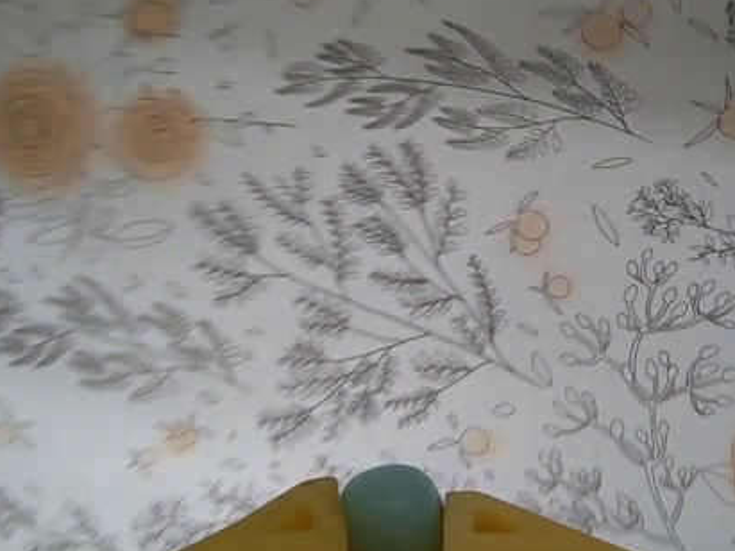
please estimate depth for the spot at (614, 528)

Maybe 21.7 cm.

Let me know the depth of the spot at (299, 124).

It's 21.6 cm away.

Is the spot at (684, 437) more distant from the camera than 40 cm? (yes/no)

No.

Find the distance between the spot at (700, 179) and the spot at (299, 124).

Somewhere around 12.1 cm.

